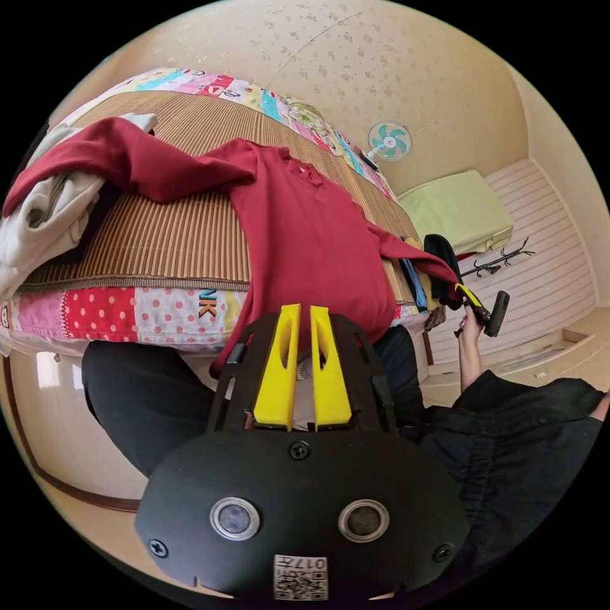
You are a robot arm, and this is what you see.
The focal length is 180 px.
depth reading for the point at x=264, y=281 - 267 millimetres.
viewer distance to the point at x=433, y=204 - 1797 millimetres.
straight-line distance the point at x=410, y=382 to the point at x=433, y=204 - 2520 millimetres.
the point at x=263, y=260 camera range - 272 millimetres.
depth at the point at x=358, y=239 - 530 millimetres.
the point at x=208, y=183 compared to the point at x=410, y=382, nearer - The point at x=208, y=183.
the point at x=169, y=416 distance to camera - 153 millimetres.
